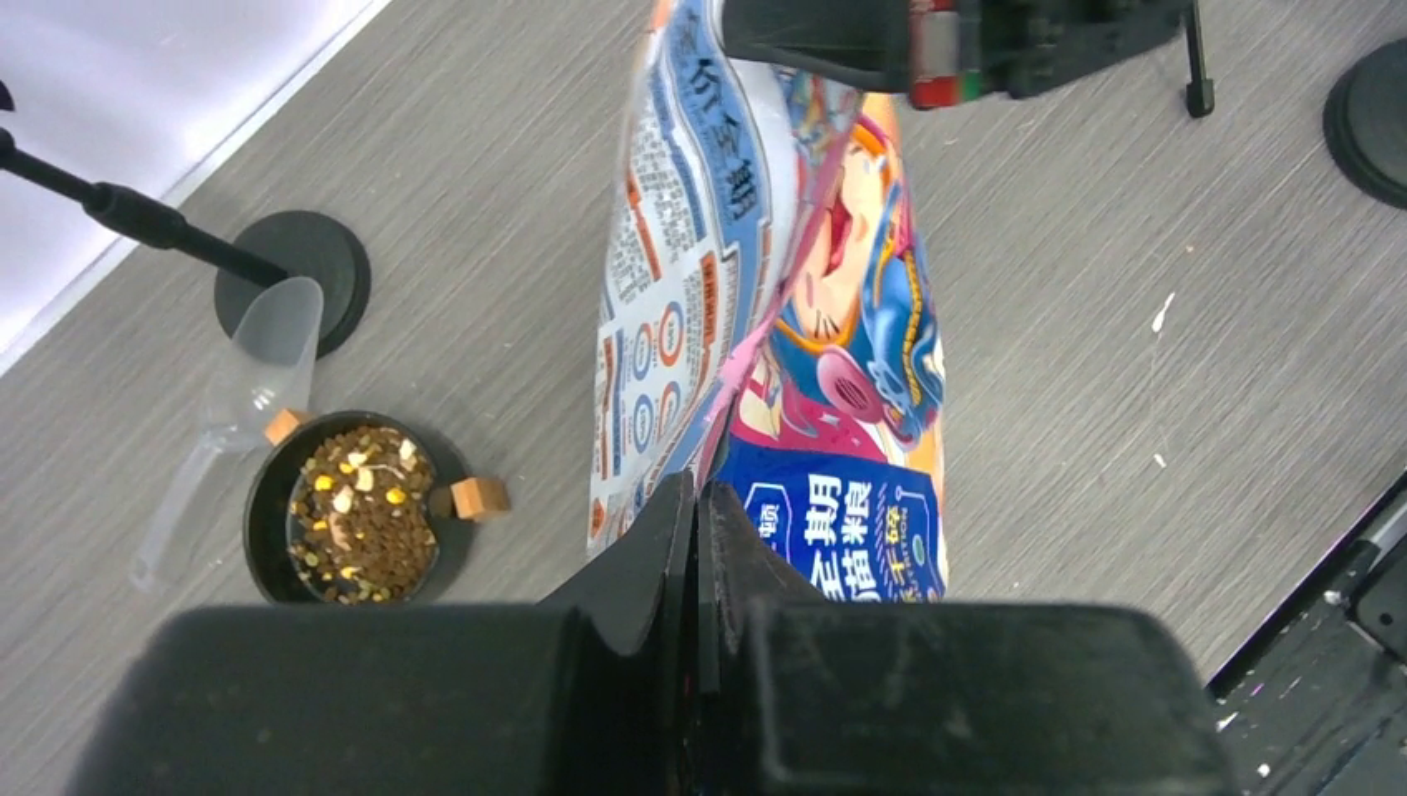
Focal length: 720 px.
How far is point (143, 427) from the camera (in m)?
0.500
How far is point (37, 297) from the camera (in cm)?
52.4
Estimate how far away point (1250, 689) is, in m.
0.391
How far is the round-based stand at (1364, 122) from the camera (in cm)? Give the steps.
Real size ≈ 8.0 cm
Edge pixels: (1364, 58), (1364, 191)
Apparent size = 191 - 58 = 133 px
Depth = focal length · real size / apparent size = 720 · 8.0 / 133 = 43.3 cm
